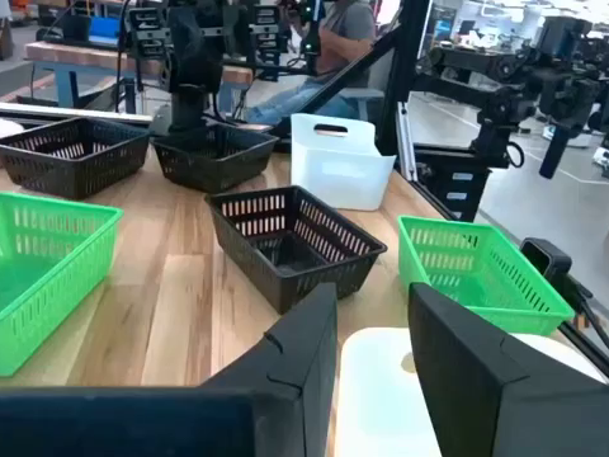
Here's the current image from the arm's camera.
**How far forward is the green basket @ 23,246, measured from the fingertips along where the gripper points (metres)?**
Roughly 0.232 m ahead of the tips.

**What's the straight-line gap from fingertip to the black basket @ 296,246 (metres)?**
The gap is 0.362 m.

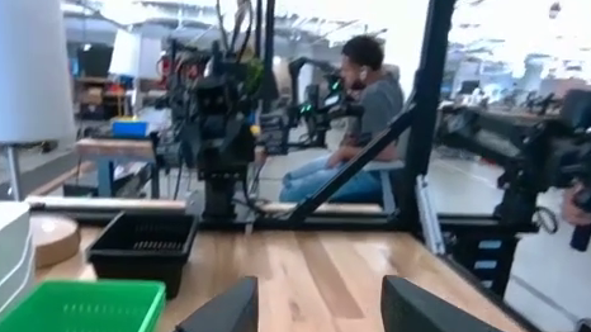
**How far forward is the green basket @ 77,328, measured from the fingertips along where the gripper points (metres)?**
Roughly 0.242 m ahead of the tips.

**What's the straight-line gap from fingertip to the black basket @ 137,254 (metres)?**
The gap is 0.413 m.

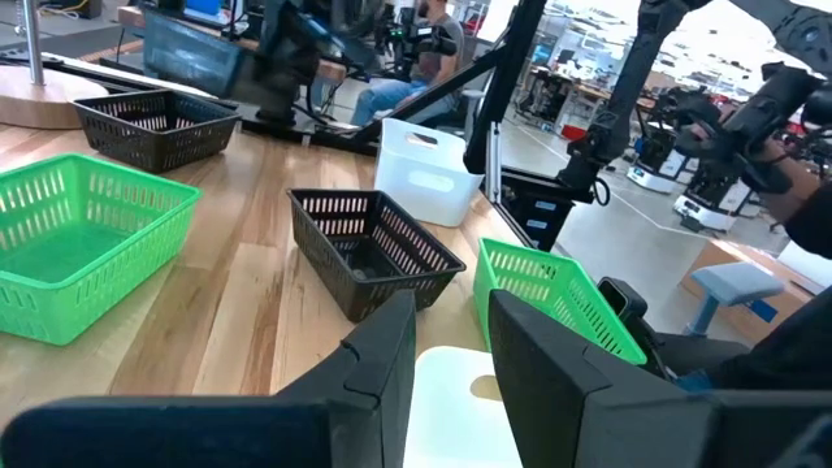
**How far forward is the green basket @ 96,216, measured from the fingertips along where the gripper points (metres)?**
Roughly 0.238 m ahead of the tips.

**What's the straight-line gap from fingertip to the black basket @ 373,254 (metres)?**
The gap is 0.360 m.

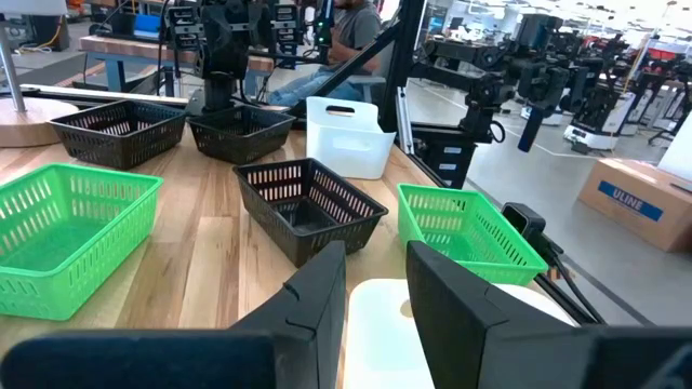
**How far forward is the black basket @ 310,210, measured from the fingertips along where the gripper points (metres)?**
Roughly 0.336 m ahead of the tips.

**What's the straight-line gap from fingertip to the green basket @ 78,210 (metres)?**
The gap is 0.377 m.

